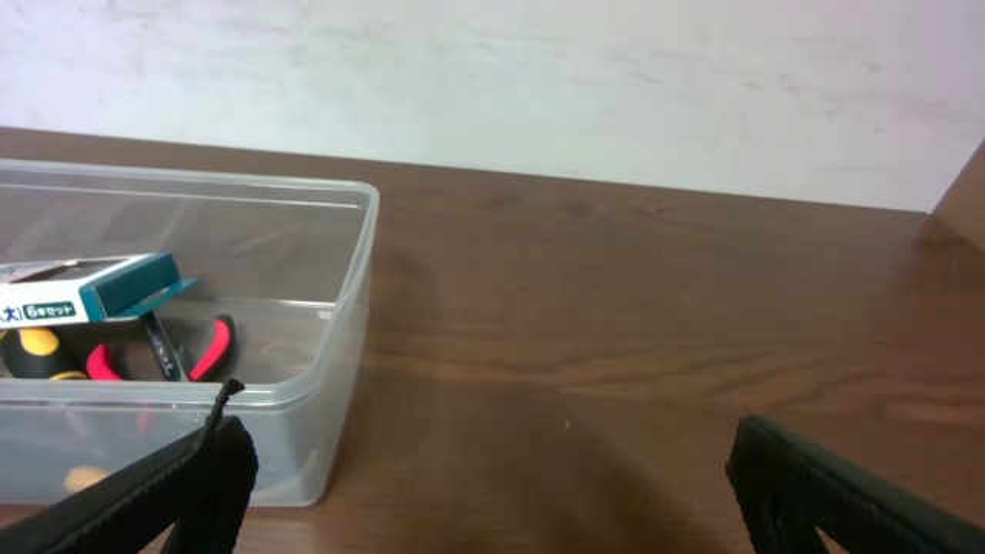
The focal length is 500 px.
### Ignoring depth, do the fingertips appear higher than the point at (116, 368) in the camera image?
no

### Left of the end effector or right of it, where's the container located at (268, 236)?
left

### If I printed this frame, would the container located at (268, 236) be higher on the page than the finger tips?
yes

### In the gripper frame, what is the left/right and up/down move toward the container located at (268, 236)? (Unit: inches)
left 6.1 / down 1.9

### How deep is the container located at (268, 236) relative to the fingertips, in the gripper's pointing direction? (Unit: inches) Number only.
10.0

